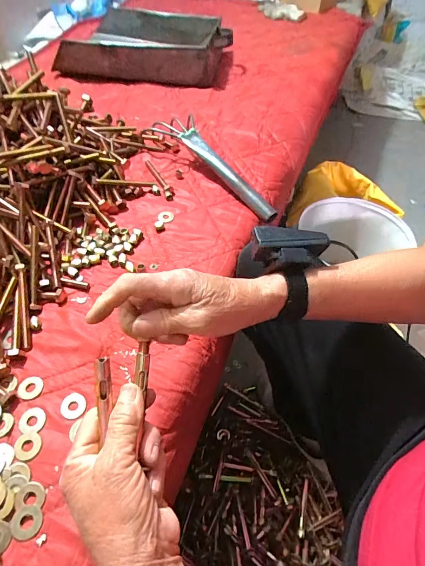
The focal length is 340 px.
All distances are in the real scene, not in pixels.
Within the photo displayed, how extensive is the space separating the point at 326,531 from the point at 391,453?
36.4 cm

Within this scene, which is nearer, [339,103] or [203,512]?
[203,512]

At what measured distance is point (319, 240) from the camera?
0.320 meters

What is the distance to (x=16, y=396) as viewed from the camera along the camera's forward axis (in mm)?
354

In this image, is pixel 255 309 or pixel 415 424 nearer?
pixel 255 309

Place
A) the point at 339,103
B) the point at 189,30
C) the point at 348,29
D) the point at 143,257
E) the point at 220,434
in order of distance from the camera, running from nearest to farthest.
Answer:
the point at 143,257 → the point at 220,434 → the point at 189,30 → the point at 348,29 → the point at 339,103

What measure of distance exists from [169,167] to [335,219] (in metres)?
0.474

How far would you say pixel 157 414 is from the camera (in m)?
0.349

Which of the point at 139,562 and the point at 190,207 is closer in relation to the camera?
the point at 139,562

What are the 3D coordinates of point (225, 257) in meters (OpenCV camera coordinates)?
(0.018, -0.037, 0.488)

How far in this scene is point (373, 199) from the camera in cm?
103.1

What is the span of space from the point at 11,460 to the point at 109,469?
0.163 meters

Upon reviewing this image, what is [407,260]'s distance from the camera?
335 mm

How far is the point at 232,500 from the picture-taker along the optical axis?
1.967 ft

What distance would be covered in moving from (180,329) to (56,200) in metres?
0.353

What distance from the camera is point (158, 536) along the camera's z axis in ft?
0.712

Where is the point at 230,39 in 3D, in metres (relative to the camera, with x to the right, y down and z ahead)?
(0.045, -0.598, 0.843)

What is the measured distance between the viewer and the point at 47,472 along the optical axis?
315 millimetres

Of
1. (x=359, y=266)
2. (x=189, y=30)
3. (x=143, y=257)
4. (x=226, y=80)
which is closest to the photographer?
(x=359, y=266)

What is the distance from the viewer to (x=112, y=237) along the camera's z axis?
0.494 metres

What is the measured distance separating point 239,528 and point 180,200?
21.69 inches

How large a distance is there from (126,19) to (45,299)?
894 millimetres

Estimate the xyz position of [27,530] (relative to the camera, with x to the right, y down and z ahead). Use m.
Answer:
(-0.154, 0.207, 0.287)
